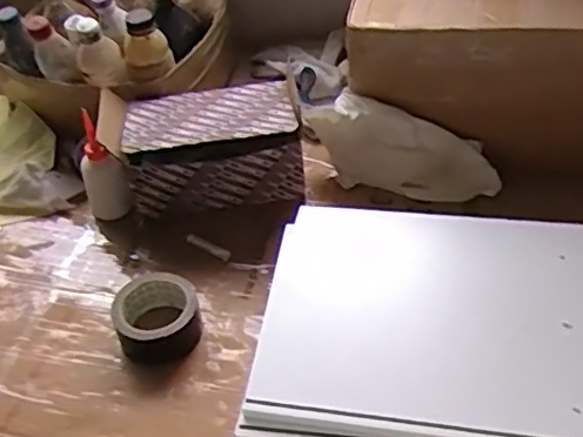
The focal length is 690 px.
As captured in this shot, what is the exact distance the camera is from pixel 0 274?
0.80 metres

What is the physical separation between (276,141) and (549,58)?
1.060 ft

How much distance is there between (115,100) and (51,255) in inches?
7.90

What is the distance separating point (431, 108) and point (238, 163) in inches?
9.64

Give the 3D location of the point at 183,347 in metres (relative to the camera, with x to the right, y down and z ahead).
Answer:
(-0.115, 0.138, 0.743)

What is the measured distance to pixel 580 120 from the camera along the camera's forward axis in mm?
820

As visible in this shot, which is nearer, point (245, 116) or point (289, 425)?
point (289, 425)

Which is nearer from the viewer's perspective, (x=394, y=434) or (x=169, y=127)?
(x=394, y=434)

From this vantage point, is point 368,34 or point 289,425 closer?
point 289,425

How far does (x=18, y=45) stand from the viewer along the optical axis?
2.428ft

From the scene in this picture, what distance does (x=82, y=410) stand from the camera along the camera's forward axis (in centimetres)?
69.8

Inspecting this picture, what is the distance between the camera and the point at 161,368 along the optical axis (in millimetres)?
743

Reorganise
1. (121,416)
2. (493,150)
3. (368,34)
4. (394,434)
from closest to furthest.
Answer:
1. (394,434)
2. (121,416)
3. (368,34)
4. (493,150)

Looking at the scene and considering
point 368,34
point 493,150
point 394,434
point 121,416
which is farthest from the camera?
point 493,150

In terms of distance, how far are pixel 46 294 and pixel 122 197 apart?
15.2 centimetres

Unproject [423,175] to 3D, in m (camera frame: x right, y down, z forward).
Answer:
(0.173, -0.056, 0.904)

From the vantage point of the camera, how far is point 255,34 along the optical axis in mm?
1018

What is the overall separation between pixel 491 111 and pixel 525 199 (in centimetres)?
13.1

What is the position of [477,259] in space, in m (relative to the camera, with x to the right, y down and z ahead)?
(0.196, 0.043, 0.731)

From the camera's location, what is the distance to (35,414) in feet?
2.28

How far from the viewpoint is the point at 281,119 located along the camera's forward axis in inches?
32.56

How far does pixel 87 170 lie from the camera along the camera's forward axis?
827 mm

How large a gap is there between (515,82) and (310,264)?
325mm
